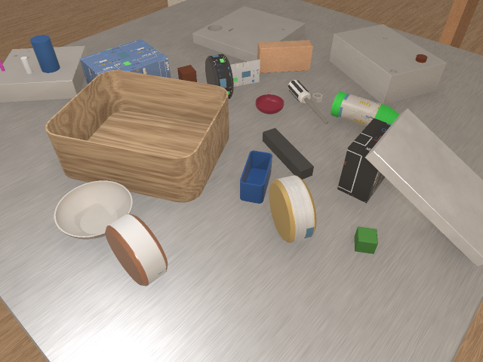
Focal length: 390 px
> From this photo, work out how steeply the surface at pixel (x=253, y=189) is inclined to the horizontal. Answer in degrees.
90
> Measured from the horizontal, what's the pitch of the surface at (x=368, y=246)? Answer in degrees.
90
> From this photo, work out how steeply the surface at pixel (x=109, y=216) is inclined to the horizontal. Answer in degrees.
0
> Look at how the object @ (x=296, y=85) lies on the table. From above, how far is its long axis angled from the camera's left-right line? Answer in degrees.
69
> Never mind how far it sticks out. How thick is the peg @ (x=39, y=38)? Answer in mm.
35
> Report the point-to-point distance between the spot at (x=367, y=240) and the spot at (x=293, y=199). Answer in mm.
116
